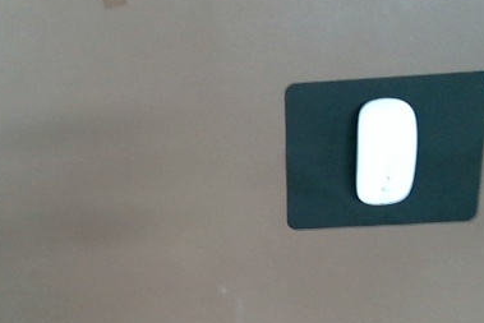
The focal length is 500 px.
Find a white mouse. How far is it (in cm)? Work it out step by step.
Pixel: (386, 127)
Endpoints: (386, 98), (386, 203)
Size in the image = 203 - 98 = 105 px
Actual size ≈ 11.4 cm
Depth = focal length * actual size / size in the image = 500 * 11.4 / 105 = 54.3 cm
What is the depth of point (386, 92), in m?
0.505
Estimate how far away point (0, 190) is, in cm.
56.5
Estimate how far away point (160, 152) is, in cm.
53.9
